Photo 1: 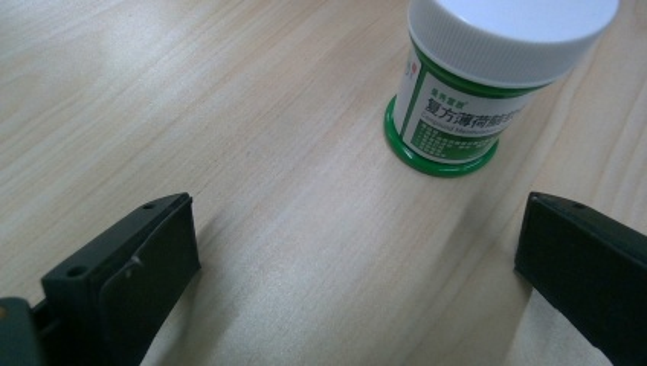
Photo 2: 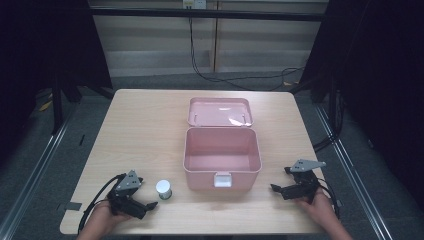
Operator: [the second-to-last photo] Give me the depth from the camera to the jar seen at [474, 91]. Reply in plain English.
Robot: 76 millimetres.
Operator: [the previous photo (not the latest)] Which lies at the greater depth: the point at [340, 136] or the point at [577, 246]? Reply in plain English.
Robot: The point at [340, 136], it's more distant.
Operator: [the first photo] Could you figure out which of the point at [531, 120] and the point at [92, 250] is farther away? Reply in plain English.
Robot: The point at [531, 120] is the more distant one.
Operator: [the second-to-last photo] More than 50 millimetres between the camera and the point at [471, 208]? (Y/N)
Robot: Y
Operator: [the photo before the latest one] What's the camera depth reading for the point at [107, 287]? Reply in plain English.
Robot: Close to 54 millimetres.
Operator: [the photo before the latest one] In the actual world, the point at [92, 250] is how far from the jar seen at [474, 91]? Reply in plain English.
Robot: I get 85 millimetres.
